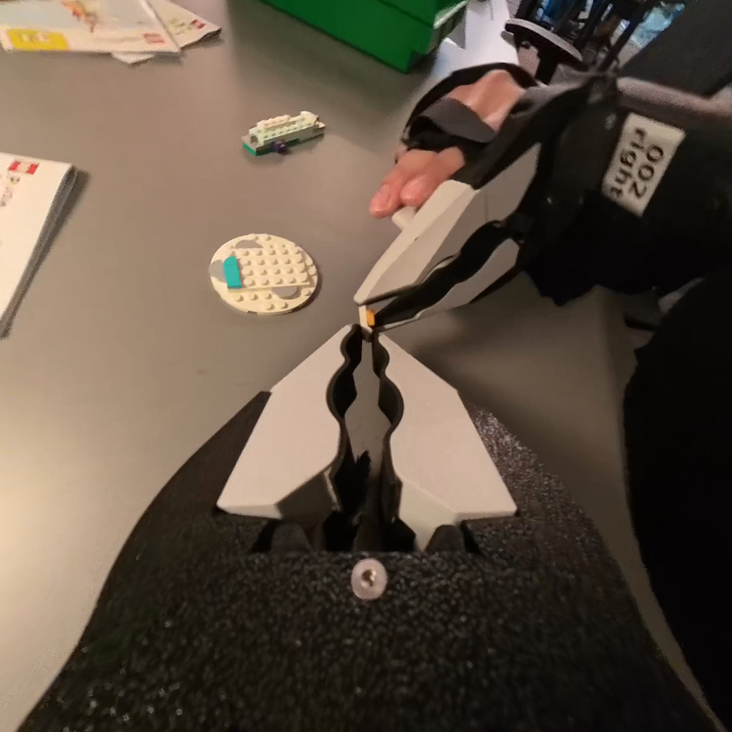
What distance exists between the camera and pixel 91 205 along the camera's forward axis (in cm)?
18.8

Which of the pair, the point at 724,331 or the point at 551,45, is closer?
the point at 724,331

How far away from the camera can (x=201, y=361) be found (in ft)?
0.525

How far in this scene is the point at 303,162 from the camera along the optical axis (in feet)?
0.856

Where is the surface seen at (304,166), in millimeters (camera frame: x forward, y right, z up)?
(259, -52, 168)

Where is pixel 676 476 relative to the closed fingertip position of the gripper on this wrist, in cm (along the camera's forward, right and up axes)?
(2.0, 17.4, -7.7)

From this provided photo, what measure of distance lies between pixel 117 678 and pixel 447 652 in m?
0.043

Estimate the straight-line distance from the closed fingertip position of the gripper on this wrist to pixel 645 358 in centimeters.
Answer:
22.9

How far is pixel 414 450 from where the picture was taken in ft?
0.253

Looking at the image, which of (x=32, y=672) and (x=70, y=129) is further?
(x=70, y=129)

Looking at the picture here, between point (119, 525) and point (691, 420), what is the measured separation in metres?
0.294

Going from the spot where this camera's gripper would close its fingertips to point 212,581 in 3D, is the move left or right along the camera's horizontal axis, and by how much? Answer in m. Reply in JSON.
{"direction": "left", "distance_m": 0.025}

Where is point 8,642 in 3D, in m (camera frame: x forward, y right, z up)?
(0.100, -0.117, -0.090)

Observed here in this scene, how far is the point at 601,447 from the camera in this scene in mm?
199

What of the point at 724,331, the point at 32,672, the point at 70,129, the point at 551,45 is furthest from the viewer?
the point at 551,45

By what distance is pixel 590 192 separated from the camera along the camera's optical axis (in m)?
0.178

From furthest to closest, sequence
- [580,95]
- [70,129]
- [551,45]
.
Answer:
1. [551,45]
2. [70,129]
3. [580,95]

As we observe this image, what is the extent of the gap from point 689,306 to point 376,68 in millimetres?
434

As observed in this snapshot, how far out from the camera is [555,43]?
33.43 inches

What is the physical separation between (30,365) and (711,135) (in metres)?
0.308

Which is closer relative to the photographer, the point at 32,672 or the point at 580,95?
the point at 32,672

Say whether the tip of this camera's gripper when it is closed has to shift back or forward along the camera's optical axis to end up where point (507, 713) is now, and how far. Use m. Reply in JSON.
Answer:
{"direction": "back", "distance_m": 0.114}

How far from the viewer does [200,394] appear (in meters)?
0.152

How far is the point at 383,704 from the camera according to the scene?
0.126 ft

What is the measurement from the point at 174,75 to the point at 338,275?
0.841ft

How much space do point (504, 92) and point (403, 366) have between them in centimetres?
15.5

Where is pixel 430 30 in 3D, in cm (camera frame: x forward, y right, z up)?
(35.5, 7.4, 38.8)
